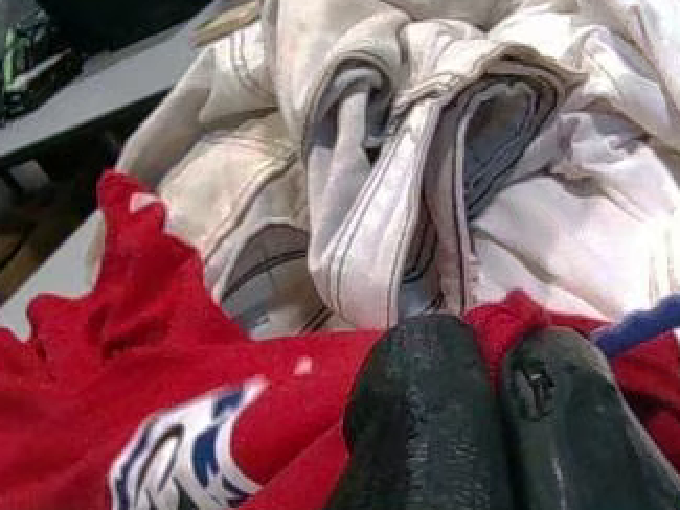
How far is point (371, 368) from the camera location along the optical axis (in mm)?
84

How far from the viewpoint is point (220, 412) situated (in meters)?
0.23

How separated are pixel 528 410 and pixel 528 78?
310 mm

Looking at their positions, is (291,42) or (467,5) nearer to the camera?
(291,42)

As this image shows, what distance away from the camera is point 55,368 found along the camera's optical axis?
497 millimetres

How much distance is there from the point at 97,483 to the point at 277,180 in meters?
0.19

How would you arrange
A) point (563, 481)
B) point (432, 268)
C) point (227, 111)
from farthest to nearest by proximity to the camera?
point (227, 111) → point (432, 268) → point (563, 481)

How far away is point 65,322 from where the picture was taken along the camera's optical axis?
0.54 m

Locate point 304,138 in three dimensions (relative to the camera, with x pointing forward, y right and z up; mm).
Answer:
(374, -15, 50)

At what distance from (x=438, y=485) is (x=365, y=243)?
0.26 metres

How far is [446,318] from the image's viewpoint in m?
0.09

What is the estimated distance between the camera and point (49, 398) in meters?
0.46

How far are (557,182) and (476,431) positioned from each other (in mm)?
313

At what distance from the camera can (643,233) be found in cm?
32.4

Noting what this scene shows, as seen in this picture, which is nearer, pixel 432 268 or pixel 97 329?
pixel 432 268

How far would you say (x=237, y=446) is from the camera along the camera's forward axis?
0.21m

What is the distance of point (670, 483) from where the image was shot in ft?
0.21

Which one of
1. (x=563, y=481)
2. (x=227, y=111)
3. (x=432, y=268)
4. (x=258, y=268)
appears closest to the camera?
(x=563, y=481)

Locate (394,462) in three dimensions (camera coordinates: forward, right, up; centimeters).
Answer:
(6.7, 0.4, -1.7)

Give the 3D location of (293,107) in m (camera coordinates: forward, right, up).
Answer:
(0.380, -0.020, 0.065)

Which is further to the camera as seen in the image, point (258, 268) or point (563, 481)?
point (258, 268)

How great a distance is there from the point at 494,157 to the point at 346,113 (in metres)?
0.07

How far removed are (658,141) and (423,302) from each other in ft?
0.39
